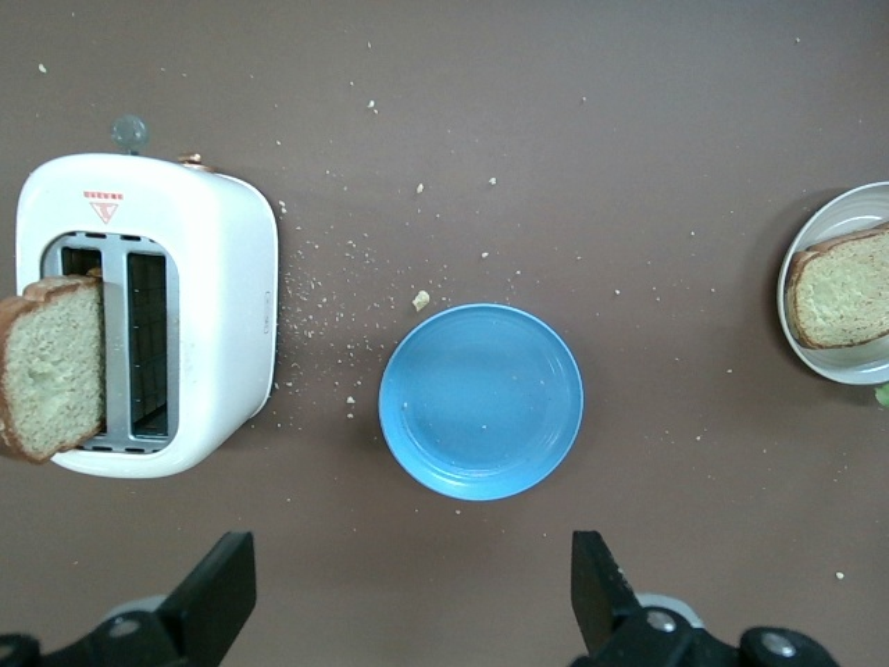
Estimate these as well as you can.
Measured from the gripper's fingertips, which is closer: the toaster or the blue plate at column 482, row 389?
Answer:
toaster
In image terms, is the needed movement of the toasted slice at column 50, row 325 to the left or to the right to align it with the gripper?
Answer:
right
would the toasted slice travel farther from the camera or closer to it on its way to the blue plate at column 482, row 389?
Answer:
farther
